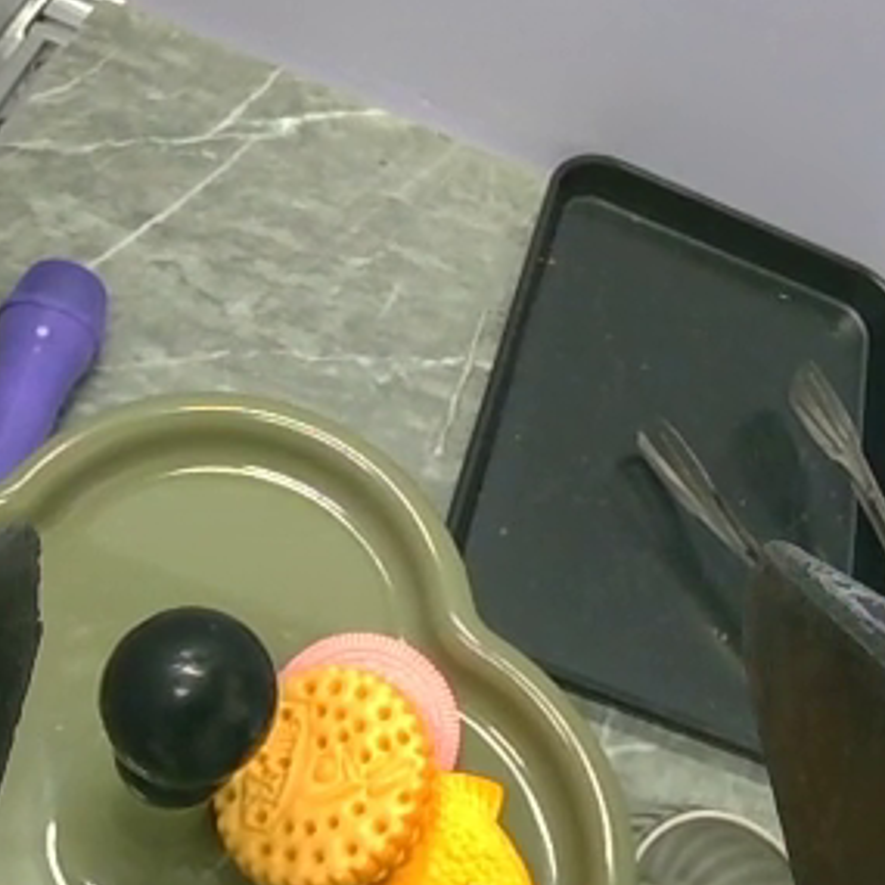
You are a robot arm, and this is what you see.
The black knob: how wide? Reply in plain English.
About 30 millimetres across.
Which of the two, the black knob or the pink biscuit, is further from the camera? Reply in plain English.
the pink biscuit
